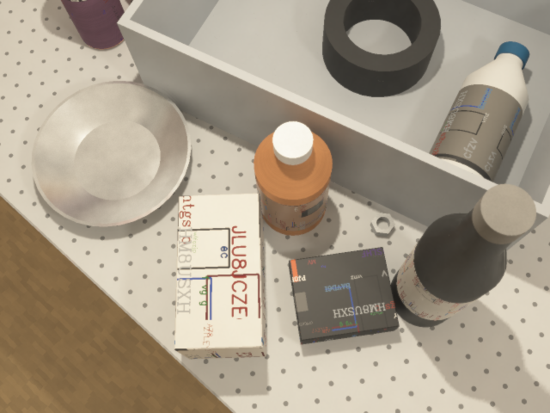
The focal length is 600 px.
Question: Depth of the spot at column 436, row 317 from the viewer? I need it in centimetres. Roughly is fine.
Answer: 49

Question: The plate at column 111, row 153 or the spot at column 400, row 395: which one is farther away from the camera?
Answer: plate at column 111, row 153

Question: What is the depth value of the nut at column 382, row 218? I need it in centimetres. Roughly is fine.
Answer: 57

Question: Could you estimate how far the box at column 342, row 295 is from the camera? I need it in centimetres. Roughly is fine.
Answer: 52

